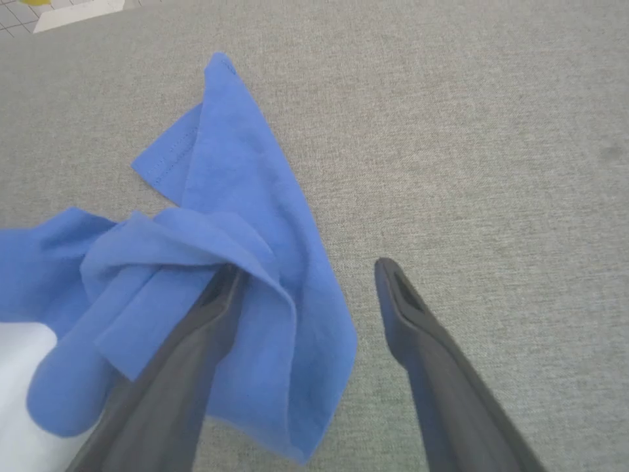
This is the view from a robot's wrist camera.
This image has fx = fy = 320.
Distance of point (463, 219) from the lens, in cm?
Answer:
15.8 cm.
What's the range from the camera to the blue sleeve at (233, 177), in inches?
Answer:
6.6 in.
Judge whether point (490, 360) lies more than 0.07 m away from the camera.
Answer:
Yes.
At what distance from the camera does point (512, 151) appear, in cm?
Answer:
17.1 cm.
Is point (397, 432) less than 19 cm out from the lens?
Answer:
Yes.
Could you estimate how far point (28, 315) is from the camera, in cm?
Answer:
13.8 cm.
